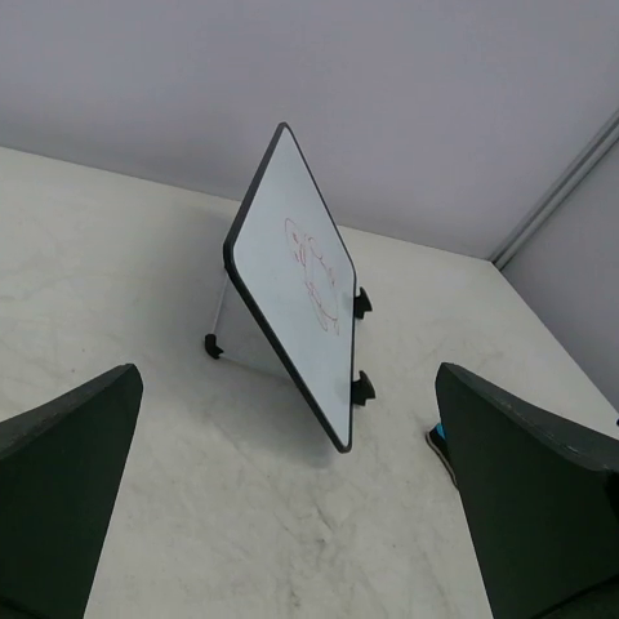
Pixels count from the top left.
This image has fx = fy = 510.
Input: How deep is the red doodle relative to the fingertips, in the gripper's pointing direction? Round it. Tell me briefly.
Output: The gripper's remaining advance to be level with the red doodle is 26 cm.
Input: Is the red doodle on the left or right of the gripper as seen in the photo? Tell me briefly.
Output: To line up with the red doodle, the gripper must shift right.
